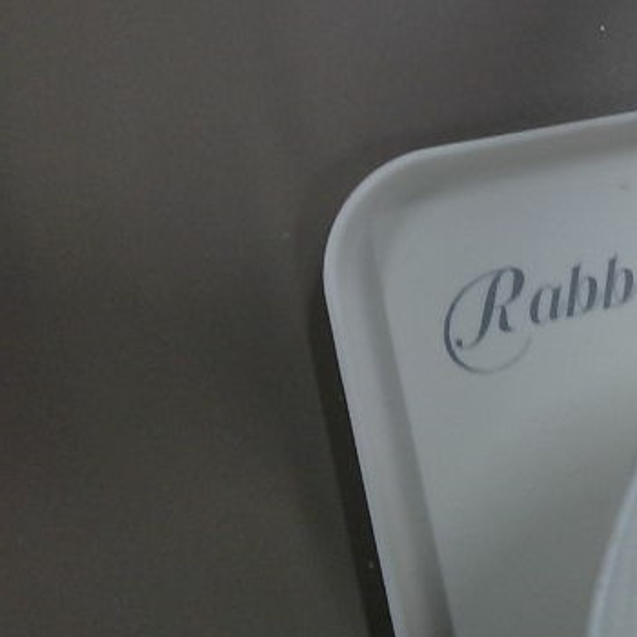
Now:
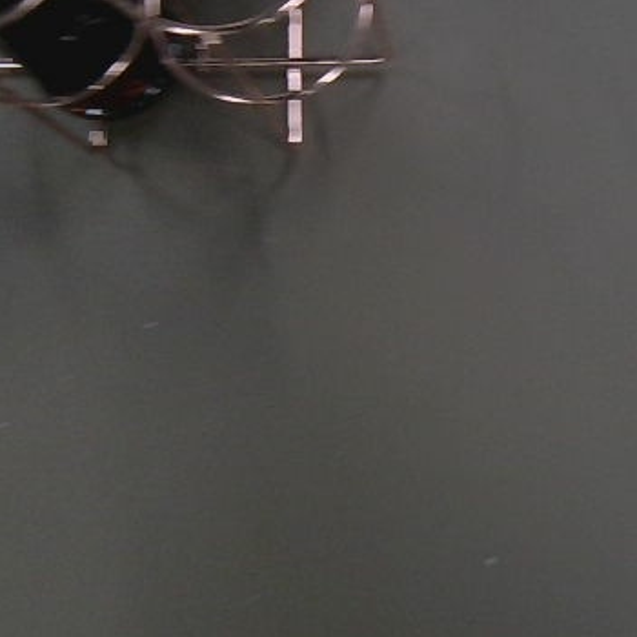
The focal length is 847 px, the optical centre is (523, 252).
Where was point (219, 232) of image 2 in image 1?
out of view
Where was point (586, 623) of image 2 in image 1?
out of view
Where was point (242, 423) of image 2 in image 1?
out of view
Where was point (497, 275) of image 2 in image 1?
out of view
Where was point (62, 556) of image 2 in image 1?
out of view
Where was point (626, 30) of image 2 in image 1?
[99, 533]
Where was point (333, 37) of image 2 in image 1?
out of view
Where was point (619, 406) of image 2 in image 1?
out of view
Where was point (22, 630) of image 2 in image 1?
out of view
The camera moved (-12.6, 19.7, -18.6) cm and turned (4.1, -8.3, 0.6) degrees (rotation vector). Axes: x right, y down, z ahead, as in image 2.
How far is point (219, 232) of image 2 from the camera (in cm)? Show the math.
Match in image 1: out of view, so can't triangulate
Estimated depth ≈ 38.0 cm
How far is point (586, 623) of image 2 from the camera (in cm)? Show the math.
Match in image 1: out of view, so can't triangulate
Estimated depth ≈ 35.4 cm
